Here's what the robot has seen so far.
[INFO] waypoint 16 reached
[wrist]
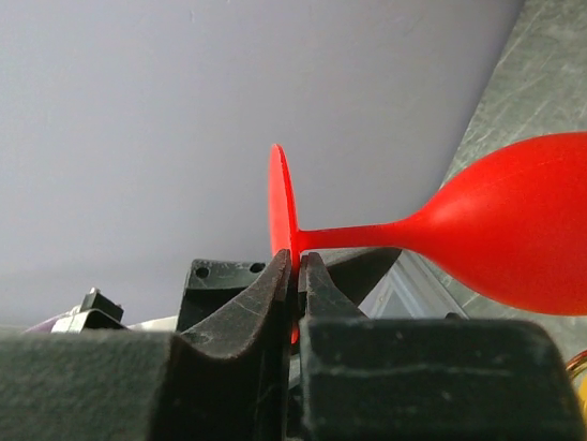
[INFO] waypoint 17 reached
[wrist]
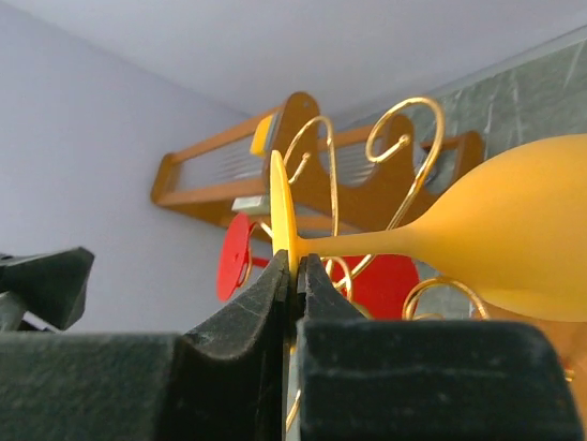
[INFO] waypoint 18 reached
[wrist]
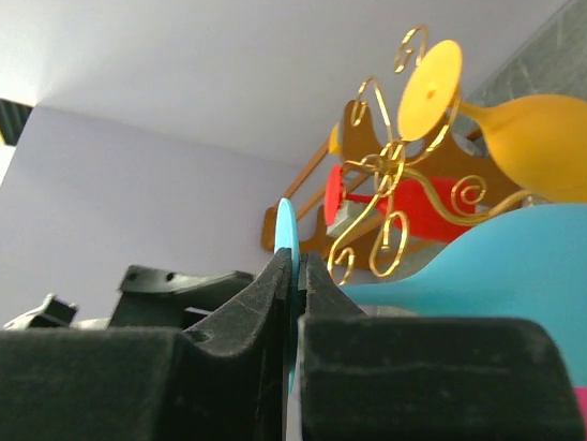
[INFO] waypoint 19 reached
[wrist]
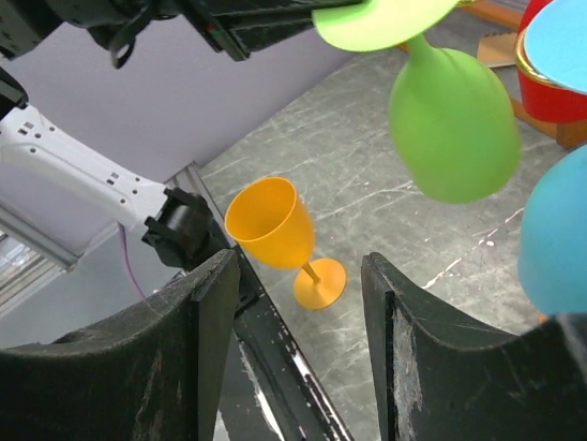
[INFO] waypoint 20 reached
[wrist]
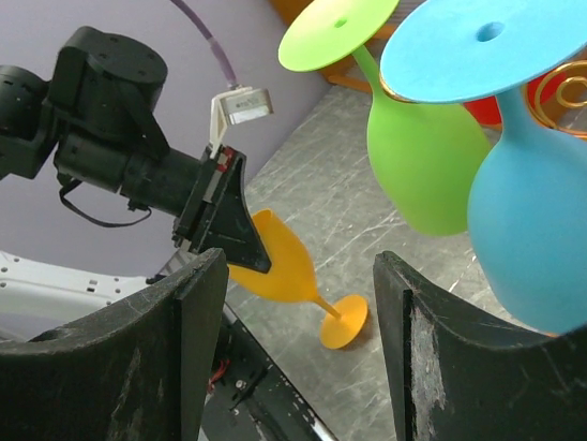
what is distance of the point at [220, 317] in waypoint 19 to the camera roughly 0.120 m
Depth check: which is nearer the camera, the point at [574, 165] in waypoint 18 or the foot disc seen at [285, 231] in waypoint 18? the foot disc seen at [285, 231] in waypoint 18
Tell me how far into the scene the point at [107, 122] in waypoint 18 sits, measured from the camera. roughly 1.033 m
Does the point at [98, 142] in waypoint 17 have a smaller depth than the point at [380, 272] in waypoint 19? no
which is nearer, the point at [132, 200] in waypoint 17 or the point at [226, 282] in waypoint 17 the point at [226, 282] in waypoint 17
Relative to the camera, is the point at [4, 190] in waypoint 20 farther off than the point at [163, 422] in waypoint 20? yes
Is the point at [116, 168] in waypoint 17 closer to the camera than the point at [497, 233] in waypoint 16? no
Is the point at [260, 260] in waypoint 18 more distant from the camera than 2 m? no
